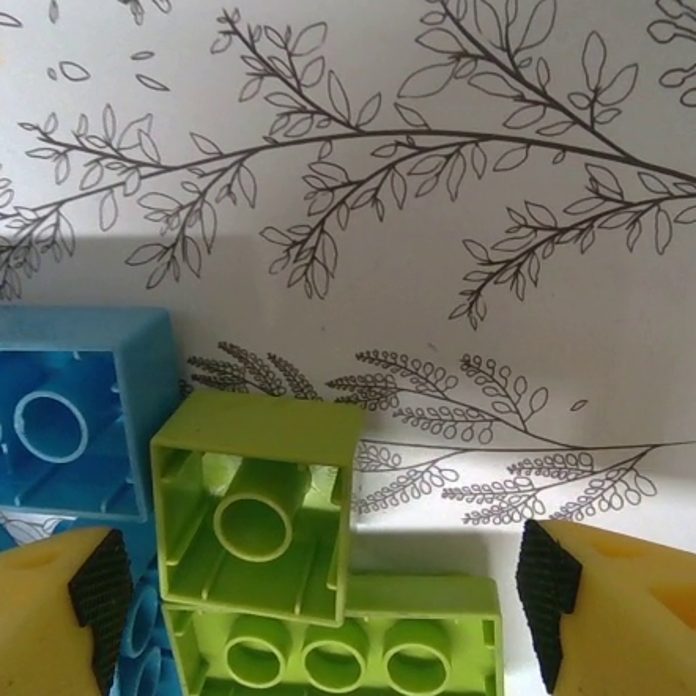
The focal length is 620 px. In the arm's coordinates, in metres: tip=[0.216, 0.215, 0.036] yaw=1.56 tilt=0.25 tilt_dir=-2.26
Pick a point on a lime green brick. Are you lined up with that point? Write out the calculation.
Lime green brick: pixel (254, 468)
Spot straight below the gripper: (334, 515)
Error right in the picture: about -0.013 m
Error up in the picture: about 0.008 m
Picture right, in the arm's axes = (cos(yaw), sin(yaw)) = (cos(1.56), sin(1.56)) = (0.011, 1.000)
Picture up, in the arm's axes = (-sin(yaw), cos(yaw)) = (-1.000, 0.011)
Move = error right * picture right + error up * picture up = -0.013 * (0.011, 1.000) + 0.008 * (-1.000, 0.011) = (-0.008, -0.013) m
Goal = tip + move = (0.216, 0.215) + (-0.008, -0.013) = (0.208, 0.202) m
Distance to move = sqrt((-0.008)^2 + (-0.013)^2) = 0.015 m
Lined up (within 0.02 m)? 0.015 < 0.02, so yes
